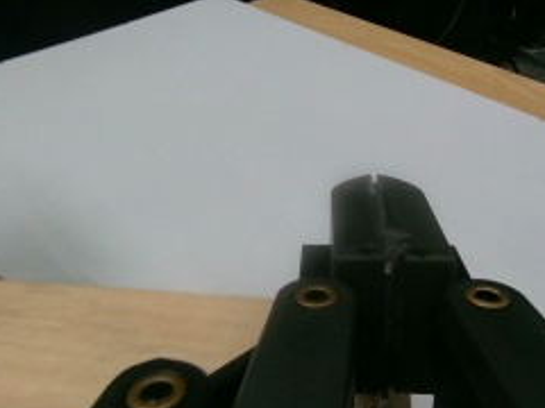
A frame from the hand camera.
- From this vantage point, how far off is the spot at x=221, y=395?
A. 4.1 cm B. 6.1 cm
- B
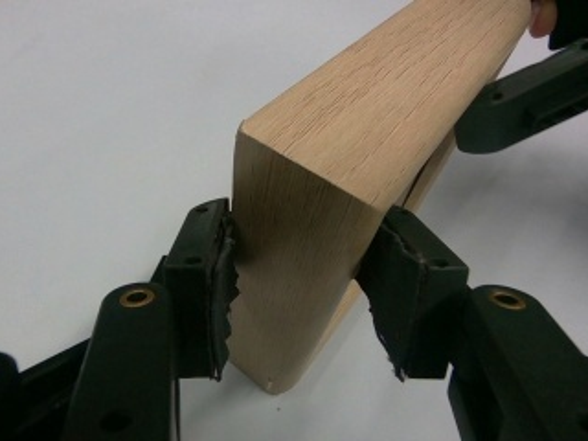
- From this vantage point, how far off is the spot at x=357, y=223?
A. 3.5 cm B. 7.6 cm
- B
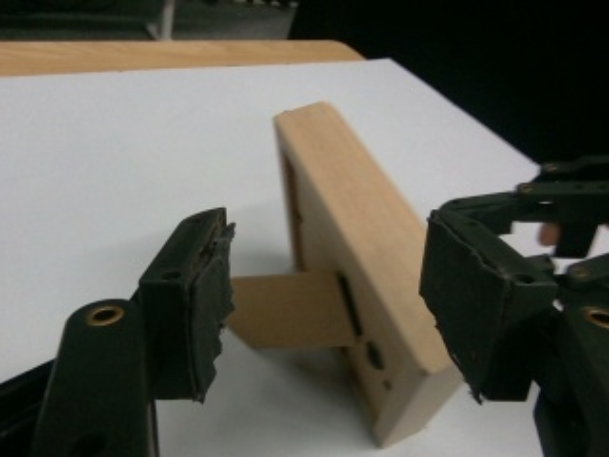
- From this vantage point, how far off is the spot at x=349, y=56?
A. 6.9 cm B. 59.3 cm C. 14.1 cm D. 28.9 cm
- B
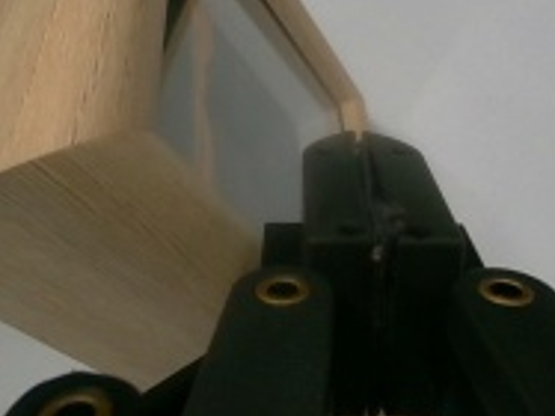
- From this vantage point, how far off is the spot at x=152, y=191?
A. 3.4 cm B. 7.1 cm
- B
